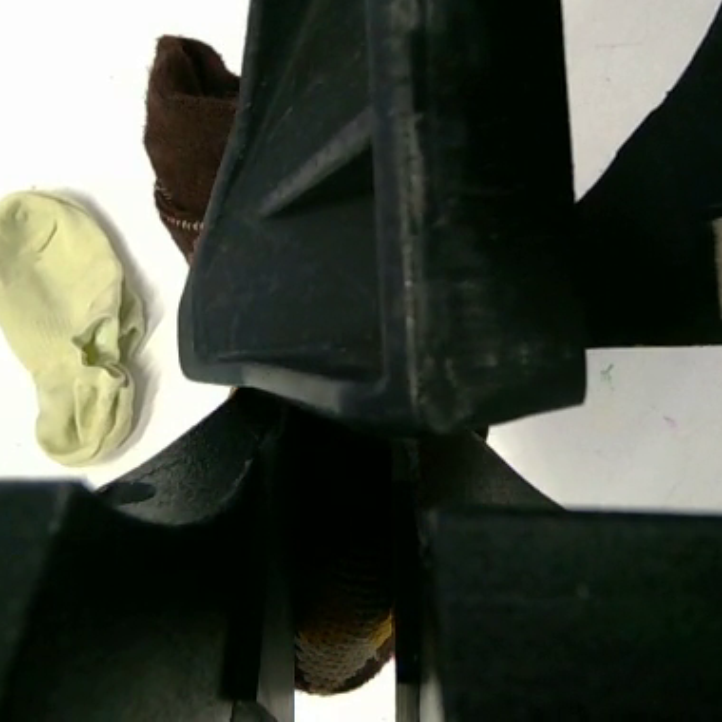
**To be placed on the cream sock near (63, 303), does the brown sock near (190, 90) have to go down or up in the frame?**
down

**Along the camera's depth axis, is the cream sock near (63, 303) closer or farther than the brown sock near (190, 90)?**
farther

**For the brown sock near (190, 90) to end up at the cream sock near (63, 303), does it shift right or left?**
left

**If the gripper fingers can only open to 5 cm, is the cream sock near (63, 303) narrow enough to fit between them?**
no

